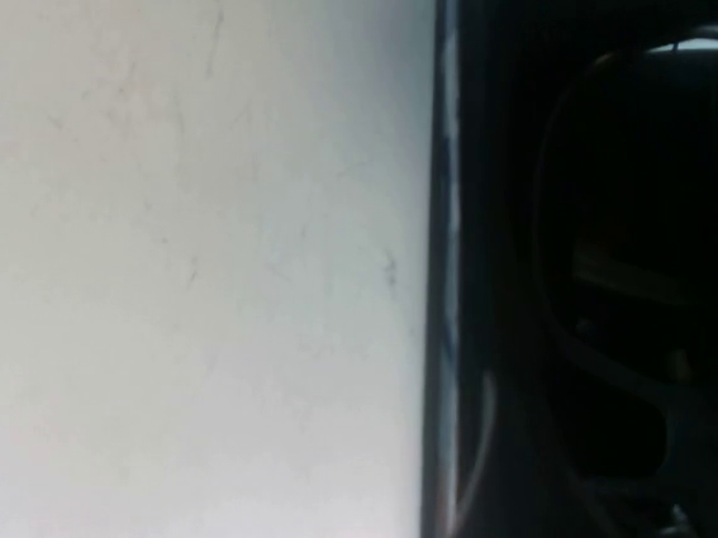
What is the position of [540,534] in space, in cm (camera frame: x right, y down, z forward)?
(1.6, 2.4, 6.9)

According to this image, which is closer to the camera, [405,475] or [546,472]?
[546,472]

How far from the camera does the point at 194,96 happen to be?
152 millimetres

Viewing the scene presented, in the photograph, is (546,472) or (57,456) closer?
(546,472)

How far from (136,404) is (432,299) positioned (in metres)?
0.07

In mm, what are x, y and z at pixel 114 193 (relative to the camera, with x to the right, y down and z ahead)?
(-49, -15, 156)

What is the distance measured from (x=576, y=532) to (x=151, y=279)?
111 mm

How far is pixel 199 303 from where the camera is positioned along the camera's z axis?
159 mm

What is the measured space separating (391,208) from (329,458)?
5.5 cm

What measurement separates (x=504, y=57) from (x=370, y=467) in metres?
0.09

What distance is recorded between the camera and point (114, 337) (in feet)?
0.53

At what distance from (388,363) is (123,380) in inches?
2.19

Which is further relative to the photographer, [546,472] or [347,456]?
[347,456]

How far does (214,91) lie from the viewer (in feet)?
0.50

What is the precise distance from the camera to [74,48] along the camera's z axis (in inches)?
5.99

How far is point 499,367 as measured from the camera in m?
0.11

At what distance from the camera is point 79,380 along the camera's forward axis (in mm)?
163

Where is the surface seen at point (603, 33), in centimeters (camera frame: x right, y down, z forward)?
(4.6, -4.5, 14.7)

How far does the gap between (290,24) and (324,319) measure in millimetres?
58

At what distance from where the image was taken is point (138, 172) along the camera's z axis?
155mm

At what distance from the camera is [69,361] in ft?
0.53
